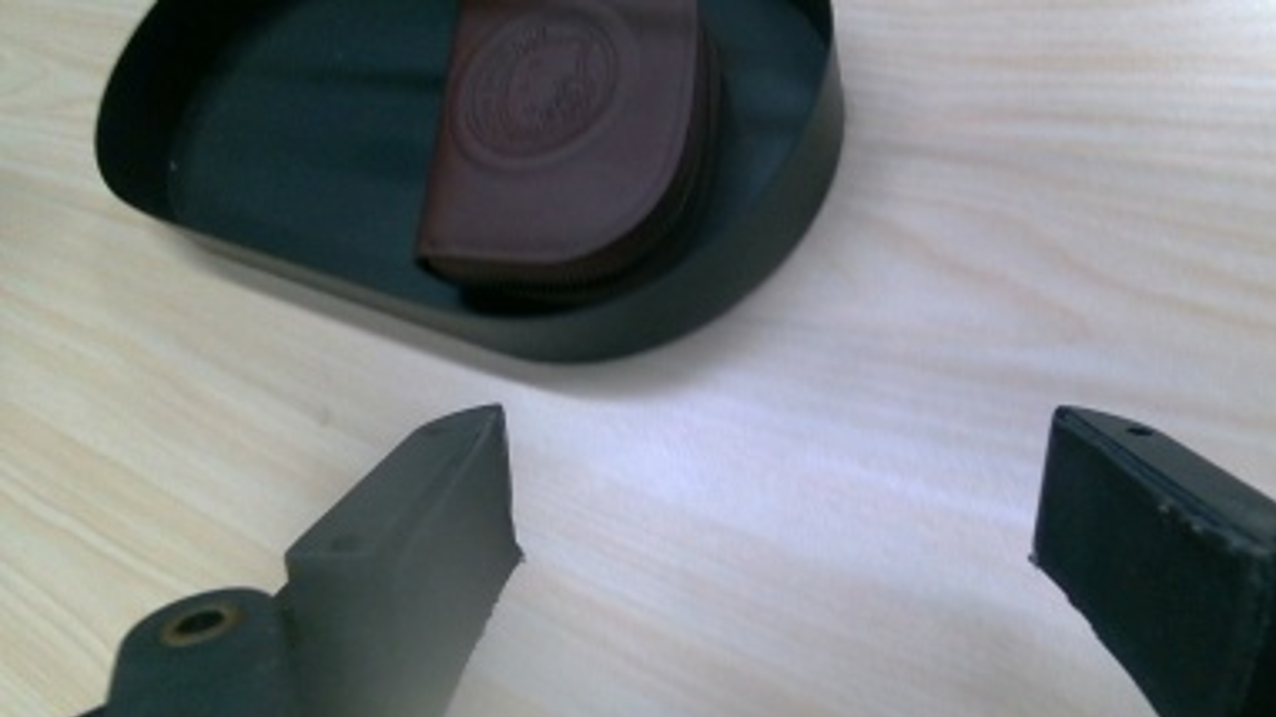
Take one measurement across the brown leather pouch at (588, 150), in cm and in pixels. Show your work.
Actual size ≈ 8.2 cm
Opposite edges: (437, 150), (711, 150)
Size in the image = 711 − 437 = 274 px
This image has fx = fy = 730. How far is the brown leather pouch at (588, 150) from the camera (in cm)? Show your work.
Distance = focal length × actual size ÷ size in the image = 730 × 8.2 ÷ 274 = 21.8 cm
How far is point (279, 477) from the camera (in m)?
0.23
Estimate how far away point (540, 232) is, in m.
0.20
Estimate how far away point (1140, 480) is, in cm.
7.7
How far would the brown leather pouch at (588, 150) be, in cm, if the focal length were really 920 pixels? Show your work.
Distance = focal length × actual size ÷ size in the image = 920 × 8.2 ÷ 274 = 27.5 cm
